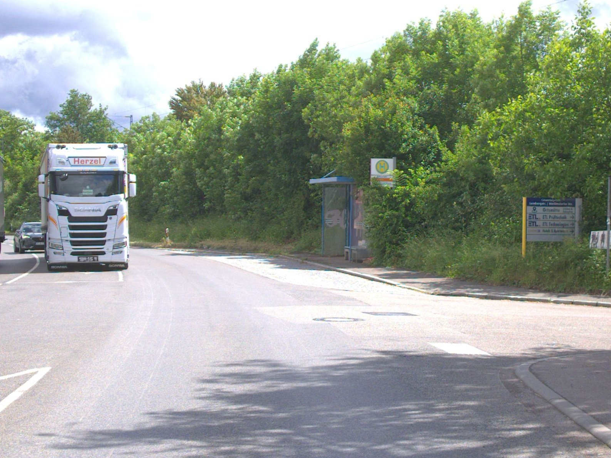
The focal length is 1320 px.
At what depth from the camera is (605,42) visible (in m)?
31.6

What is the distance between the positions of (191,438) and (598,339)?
10.3 meters

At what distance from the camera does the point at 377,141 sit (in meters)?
42.7

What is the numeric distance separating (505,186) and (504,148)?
4.65ft

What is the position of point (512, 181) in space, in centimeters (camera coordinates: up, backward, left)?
(124, -3450, -538)

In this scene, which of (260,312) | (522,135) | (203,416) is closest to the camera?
(203,416)

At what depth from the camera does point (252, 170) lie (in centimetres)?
6780

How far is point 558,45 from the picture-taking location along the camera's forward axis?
121 ft

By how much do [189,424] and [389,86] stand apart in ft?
123

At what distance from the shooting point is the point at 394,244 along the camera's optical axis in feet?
137

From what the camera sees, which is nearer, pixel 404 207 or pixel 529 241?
pixel 529 241

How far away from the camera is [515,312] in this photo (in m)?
23.6

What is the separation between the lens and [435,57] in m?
44.9

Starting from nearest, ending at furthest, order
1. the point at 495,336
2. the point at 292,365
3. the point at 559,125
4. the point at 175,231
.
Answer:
1. the point at 292,365
2. the point at 495,336
3. the point at 559,125
4. the point at 175,231

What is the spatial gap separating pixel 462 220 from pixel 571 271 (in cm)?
874

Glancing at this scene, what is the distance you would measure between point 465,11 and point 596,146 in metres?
17.2

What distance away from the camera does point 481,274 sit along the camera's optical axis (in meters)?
33.7

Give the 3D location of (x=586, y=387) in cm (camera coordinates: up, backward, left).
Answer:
(-137, -1147, -244)

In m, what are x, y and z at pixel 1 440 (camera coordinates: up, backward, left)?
(-1.43, -8.99, 2.07)

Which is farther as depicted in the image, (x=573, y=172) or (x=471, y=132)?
(x=471, y=132)

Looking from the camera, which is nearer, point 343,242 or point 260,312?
point 260,312

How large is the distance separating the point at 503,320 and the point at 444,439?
12.6m

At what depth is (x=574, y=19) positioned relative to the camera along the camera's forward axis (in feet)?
124
